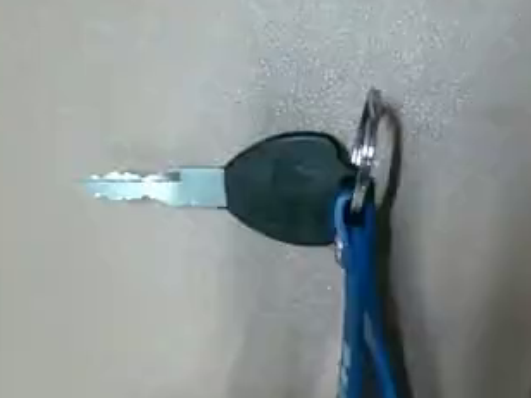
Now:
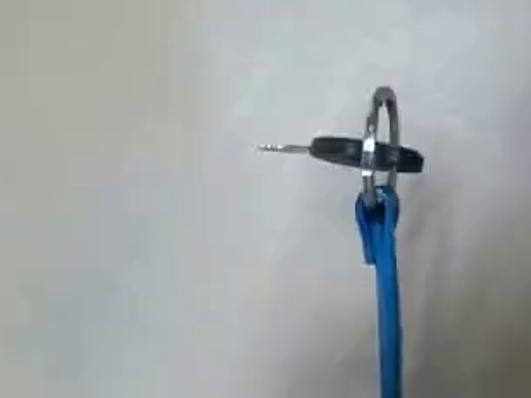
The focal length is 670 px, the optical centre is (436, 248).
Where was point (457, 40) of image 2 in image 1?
[116, 59]
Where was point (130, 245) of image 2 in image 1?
out of view
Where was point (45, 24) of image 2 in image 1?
out of view
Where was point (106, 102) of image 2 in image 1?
out of view
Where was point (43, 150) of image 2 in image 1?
out of view
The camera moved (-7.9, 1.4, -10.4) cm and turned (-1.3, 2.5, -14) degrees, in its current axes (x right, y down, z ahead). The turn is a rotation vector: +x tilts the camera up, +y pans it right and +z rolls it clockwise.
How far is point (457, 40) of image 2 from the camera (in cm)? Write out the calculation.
Match in image 1: (116, 59)
Lens distortion: small
Corrected for the turn = (116, 59) rotated by (1.3, -2.5, 14) degrees = (136, -39)
Parallax in x = 136 - 457 = -321 px
Pixels from centre = 136 - 436 = -300 px
Depth = (focal length × move right - pixels from centre × move ahead) / parallax = (670 × (-7.9) - (-300) × (-10.4)) / (-321) = (-5293 - 3120) / (-321) = -8413 / (-321) = 26.2 cm
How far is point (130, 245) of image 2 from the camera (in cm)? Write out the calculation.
Match in image 1: out of view, so can't triangulate
Depth by eye ≈ 27.0 cm
